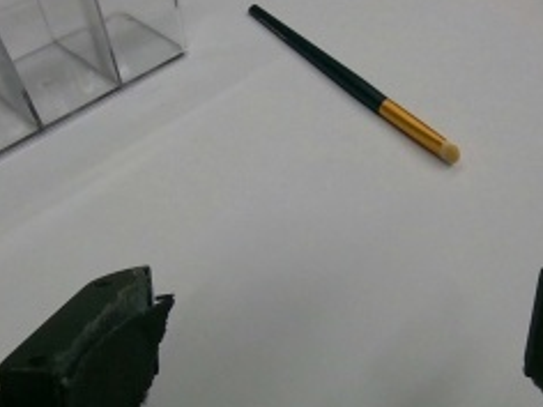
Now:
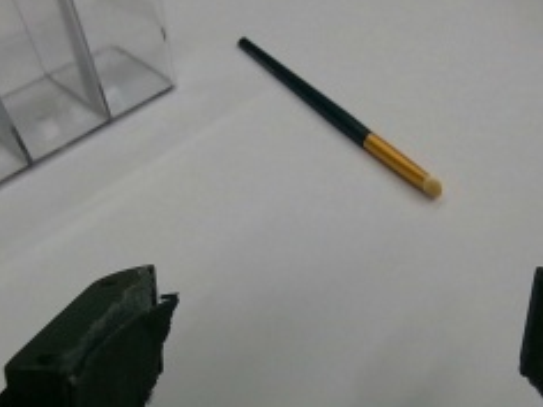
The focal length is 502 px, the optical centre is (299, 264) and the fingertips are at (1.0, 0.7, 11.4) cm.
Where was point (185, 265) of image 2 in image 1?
[193, 240]
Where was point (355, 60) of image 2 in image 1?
[368, 28]
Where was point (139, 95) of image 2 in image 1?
[149, 61]
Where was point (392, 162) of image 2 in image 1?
[408, 127]
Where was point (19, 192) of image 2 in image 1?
[30, 156]
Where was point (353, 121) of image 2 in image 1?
[367, 86]
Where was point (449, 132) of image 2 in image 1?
[466, 99]
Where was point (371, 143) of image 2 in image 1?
[387, 109]
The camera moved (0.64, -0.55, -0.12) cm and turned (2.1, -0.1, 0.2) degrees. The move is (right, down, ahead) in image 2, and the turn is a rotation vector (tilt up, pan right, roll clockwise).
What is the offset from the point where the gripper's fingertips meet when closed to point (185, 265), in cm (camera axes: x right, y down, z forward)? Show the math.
Same point in image 1: (193, 240)
Lens distortion: small
Without the rotation = (193, 240) rotated by (-2.1, 0.1, -0.2) degrees = (194, 259)
Disparity in x = 194 - 185 = 9 px, too small to triangulate
Estimated depth: about 19.0 cm
Right of the camera = (x - centre x) * depth / focal length = (185 - 299) * 19.0 / 502 = -4.3 cm
Down from the camera = (y - centre y) * depth / focal length = (265 - 264) * 19.0 / 502 = 0.0 cm
Offset = (right, down, depth) - fingertips = (-4.3, 0.0, 19.0) - (1.0, 0.7, 11.4) = (-5.3, -0.7, 7.6) cm
Would the fingertips close on that exact spot? no
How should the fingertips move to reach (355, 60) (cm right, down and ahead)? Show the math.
Same point in image 1: (368, 28)
Lens distortion: small
Without the rotation = (368, 28) rotated by (-2.1, 0.1, -0.2) degrees = (367, 50)
Disparity in x = 367 - 355 = 12 px
Pixels from centre = 367 - 299 = 68 px
Depth = (focal length * move right - pixels from centre * move ahead) / disparity = (502 * 0.64 - 68 * (-0.12)) / 12 = (321.28 - (-8.16)) / 12 = 329.44 / 12 = 27.5 cm
Right of the camera = (x - centre x) * depth / focal length = (355 - 299) * 27.5 / 502 = 3.1 cm
Down from the camera = (y - centre y) * depth / focal length = (60 - 264) * 27.5 / 502 = -11.2 cm
Offset = (right, down, depth) - fingertips = (3.1, -11.2, 27.5) - (1.0, 0.7, 11.4) = (2.1, -11.9, 16.1) cm
Would the fingertips close on that exact spot? no
